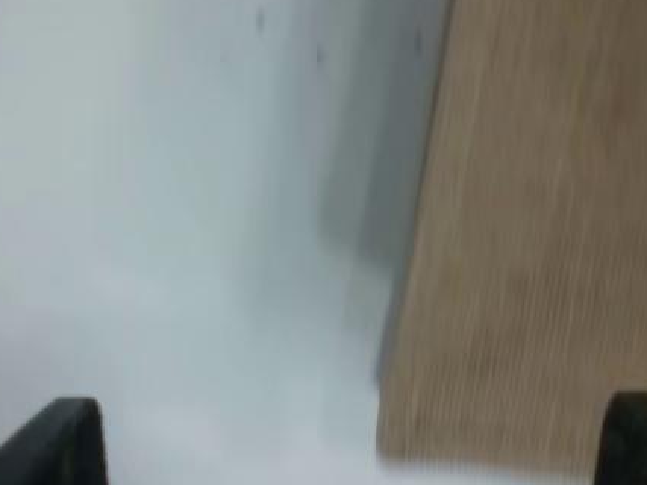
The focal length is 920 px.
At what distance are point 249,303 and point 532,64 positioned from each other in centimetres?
14.0

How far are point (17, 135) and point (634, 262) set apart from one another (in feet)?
0.718

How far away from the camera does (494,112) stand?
0.927 ft

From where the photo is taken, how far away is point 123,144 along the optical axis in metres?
0.336

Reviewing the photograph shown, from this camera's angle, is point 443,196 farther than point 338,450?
No

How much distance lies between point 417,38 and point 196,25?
78 millimetres

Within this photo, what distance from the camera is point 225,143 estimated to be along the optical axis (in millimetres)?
334

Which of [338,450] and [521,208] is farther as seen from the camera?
[338,450]

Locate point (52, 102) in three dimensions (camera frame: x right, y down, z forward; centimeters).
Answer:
(-9.8, -5.1, 33.2)

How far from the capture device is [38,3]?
32.3 cm

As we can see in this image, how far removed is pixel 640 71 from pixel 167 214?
0.171m

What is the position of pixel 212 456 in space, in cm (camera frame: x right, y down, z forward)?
(-4.4, 8.5, 36.9)

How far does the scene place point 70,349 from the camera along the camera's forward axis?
1.176 ft

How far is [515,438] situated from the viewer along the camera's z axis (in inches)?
12.20

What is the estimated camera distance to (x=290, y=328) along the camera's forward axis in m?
0.353

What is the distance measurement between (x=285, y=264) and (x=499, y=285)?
0.087 m

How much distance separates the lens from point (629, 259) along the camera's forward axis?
29.5 centimetres

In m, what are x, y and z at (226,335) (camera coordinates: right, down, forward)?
(-0.037, 0.036, 0.355)

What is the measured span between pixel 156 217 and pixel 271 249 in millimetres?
44

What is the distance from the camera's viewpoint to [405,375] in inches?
11.90
